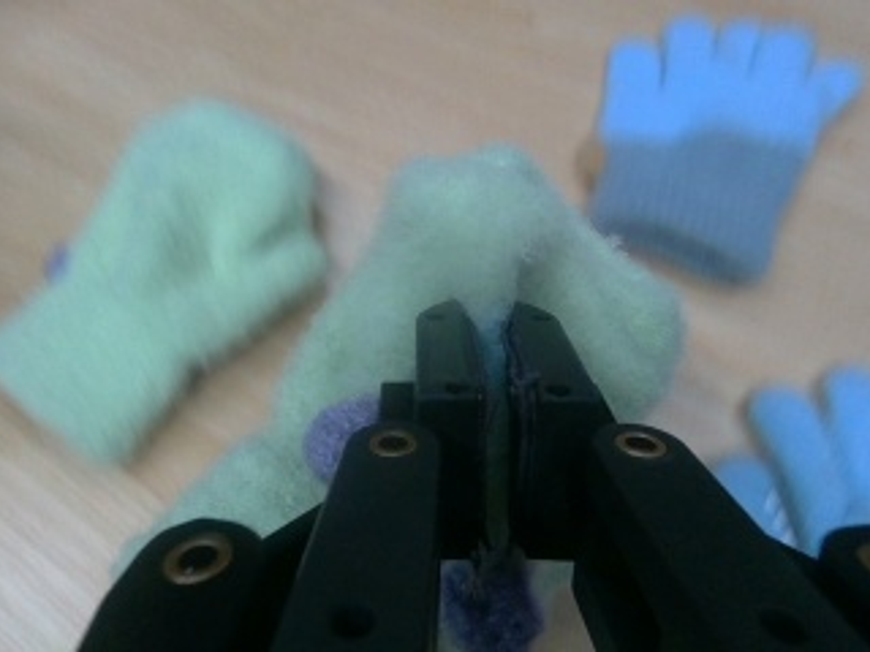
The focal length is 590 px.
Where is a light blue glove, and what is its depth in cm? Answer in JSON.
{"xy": [721, 104], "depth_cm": 21.5}
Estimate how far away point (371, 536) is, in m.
0.06
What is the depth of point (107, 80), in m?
0.24
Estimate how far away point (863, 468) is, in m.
0.16
